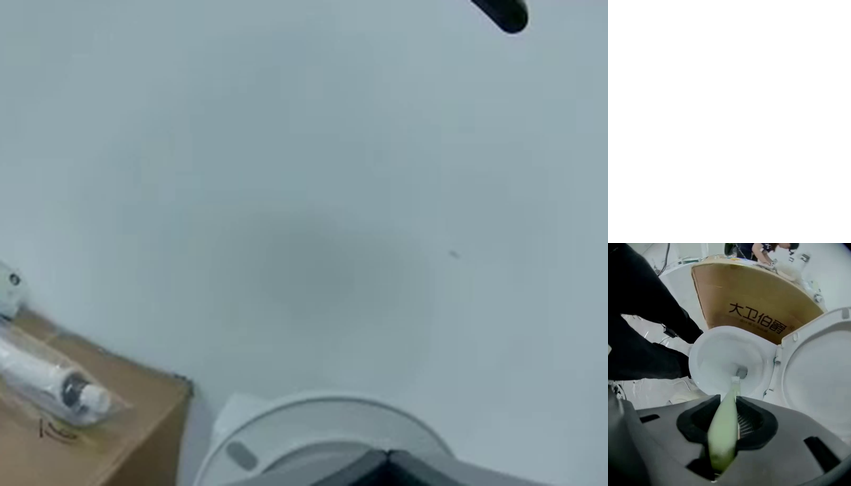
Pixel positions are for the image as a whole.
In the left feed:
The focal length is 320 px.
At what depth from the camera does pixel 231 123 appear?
57.9 centimetres

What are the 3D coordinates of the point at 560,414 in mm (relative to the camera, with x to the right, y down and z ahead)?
(565, 376, 495)

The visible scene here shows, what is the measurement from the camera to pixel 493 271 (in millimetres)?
529

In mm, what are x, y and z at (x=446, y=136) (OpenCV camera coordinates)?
(255, -207, 550)

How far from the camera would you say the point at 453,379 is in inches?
20.59

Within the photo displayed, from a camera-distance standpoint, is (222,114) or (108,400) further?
(222,114)

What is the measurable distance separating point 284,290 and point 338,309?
0.101 metres

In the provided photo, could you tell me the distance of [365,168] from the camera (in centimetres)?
55.7

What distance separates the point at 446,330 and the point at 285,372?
0.308 m

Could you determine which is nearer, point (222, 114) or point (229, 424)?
point (229, 424)

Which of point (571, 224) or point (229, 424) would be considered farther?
point (571, 224)

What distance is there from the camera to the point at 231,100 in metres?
0.582

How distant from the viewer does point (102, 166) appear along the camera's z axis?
1.948 feet

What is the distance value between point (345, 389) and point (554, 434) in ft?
1.687

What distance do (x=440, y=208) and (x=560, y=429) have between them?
591 mm

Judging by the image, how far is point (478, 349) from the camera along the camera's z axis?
522 mm

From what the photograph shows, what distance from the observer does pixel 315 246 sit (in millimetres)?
556
